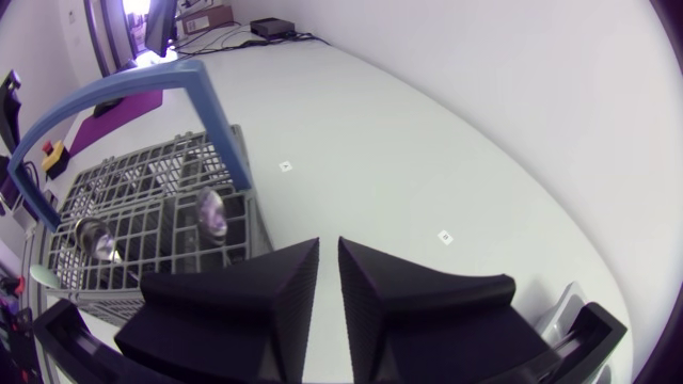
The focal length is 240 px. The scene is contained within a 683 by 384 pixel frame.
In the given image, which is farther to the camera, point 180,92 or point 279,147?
point 180,92

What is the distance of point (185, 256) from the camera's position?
0.395 feet

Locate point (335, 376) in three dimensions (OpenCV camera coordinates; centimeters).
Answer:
(0.4, 17.7, 16.6)

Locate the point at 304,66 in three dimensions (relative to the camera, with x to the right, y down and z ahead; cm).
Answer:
(-7.2, -30.4, 60.1)

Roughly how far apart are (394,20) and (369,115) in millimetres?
292

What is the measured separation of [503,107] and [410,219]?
1.024 feet

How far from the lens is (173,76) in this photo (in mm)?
90

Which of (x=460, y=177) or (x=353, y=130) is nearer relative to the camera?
(x=460, y=177)

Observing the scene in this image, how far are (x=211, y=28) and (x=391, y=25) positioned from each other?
188.1cm

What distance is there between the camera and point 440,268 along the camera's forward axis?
0.793 ft

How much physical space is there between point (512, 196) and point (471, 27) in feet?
1.069

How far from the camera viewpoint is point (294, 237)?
266 mm

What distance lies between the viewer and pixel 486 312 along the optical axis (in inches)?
1.49

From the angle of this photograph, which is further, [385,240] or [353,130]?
[353,130]

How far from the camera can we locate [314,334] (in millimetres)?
194

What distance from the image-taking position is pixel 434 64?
465mm

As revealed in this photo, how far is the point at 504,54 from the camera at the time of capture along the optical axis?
0.316m
